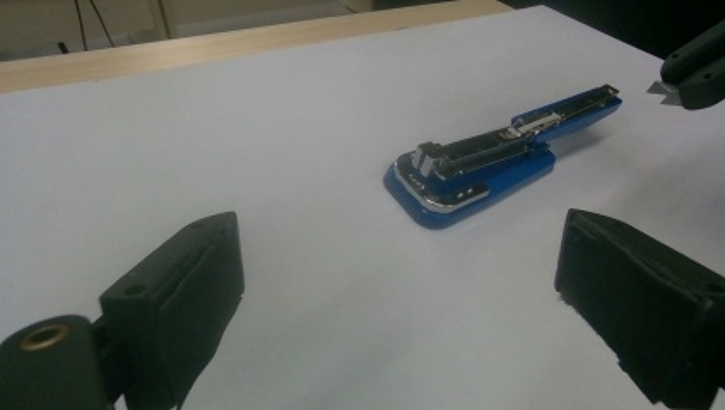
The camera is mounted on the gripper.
deeper of the spot at pixel column 541, row 147 and the spot at pixel column 421, row 23 ... The spot at pixel column 421, row 23.
the spot at pixel column 488, row 320 camera range ... 194 mm.
far object the spot at pixel column 41, row 84 vs the spot at pixel column 436, row 369 ... The spot at pixel column 41, row 84.
